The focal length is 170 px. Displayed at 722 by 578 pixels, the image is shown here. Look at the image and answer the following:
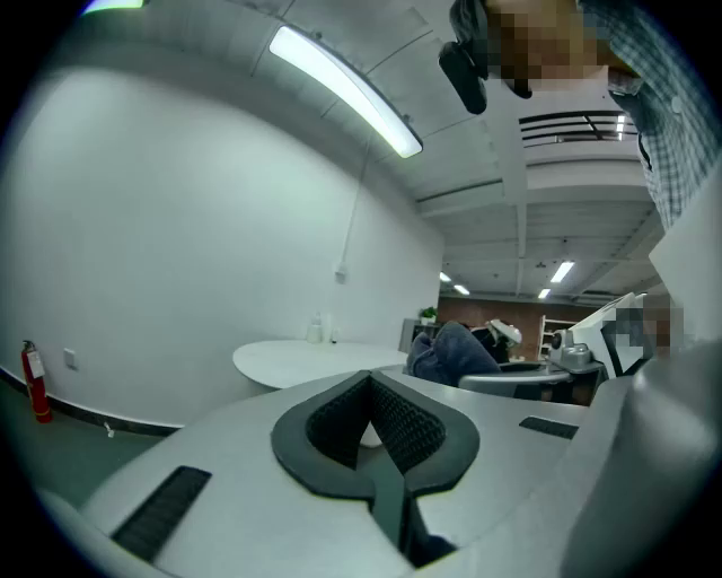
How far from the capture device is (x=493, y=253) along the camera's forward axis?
2906 mm

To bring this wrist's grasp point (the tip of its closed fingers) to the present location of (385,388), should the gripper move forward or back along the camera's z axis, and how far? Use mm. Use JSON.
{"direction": "back", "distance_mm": 18}

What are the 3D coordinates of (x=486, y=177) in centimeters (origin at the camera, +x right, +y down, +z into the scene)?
(130.4, -119.0, 139.4)

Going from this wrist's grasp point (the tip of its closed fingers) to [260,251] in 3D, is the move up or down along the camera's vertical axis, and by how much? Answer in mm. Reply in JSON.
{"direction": "up", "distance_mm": 285}

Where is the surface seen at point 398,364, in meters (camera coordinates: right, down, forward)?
(0.217, 0.471, 1.011)

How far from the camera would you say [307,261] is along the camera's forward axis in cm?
114.7

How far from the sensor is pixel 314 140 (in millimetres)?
1066

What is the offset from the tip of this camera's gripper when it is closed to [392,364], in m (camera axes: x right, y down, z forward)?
(0.167, 0.418, 0.906)

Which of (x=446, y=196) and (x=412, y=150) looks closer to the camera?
(x=412, y=150)

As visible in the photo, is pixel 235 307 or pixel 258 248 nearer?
pixel 235 307

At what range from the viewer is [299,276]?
1117 mm

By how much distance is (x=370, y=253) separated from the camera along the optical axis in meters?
1.55

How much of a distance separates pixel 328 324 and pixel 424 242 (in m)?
1.77

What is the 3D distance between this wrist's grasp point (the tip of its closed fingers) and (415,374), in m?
0.09

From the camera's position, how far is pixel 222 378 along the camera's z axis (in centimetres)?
77.5

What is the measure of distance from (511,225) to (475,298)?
163.05 inches

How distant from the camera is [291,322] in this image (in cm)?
109.0

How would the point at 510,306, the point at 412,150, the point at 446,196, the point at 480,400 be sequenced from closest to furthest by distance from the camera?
the point at 480,400 → the point at 412,150 → the point at 446,196 → the point at 510,306

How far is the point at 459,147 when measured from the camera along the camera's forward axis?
116.6 cm

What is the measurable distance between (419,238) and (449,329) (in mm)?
2191

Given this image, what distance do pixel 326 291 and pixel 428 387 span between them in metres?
1.23

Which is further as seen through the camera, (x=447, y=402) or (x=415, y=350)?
(x=415, y=350)

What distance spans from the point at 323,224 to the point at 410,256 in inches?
46.41

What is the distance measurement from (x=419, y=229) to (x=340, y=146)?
138.4 centimetres

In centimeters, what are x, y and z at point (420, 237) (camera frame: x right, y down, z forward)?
(74.9, -69.3, 217.2)

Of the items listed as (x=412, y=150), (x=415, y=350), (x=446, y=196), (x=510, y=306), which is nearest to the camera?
(x=415, y=350)

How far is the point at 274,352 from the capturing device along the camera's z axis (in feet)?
2.56
